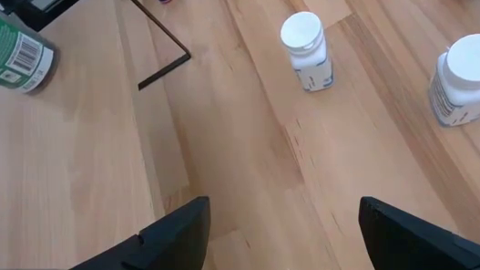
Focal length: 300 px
- required lateral move for the green bottle: Left
- forward gripper travel left to the green bottle: 7 in
